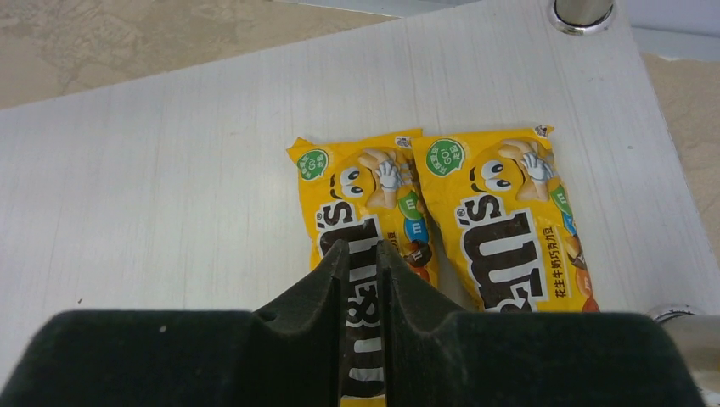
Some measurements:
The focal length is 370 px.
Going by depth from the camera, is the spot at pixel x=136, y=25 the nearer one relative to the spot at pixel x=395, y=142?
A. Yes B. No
B. No
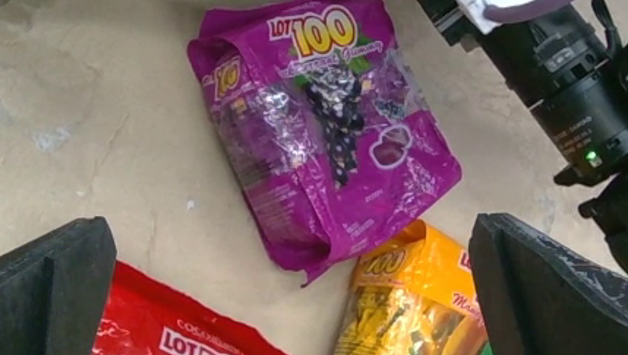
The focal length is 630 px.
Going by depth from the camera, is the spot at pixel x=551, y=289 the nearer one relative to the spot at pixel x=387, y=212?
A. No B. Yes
B. Yes
